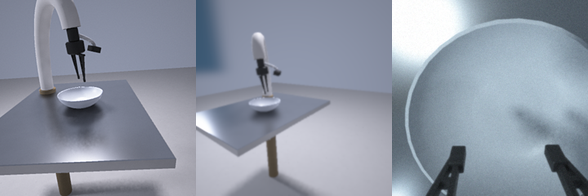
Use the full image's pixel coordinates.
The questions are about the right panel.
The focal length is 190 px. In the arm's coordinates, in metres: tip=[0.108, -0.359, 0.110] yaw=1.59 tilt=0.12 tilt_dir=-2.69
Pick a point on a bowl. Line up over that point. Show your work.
Bowl: pixel (513, 108)
Spot straight below the gripper: (501, 99)
Offset right in the picture ≈ 0.015 m
Offset up in the picture ≈ -0.010 m
Picture right, in the arm's axes = (cos(yaw), sin(yaw)) = (cos(1.59), sin(1.59)) = (-0.019, 1.000)
Picture up, in the arm's axes = (-sin(yaw), cos(yaw)) = (-1.000, -0.019)
Move = offset right · picture right + offset up · picture up = 0.015 · (-0.019, 1.000) + (-0.010) · (-1.000, -0.019) = (0.010, 0.015) m
Target = tip + move = (0.108, -0.359) + (0.010, 0.015) = (0.118, -0.344) m
Length of the move = √(0.010² + 0.015²) = 0.018 m
Lined up before the move (within 0.02 m)? 0.018 < 0.02, so yes
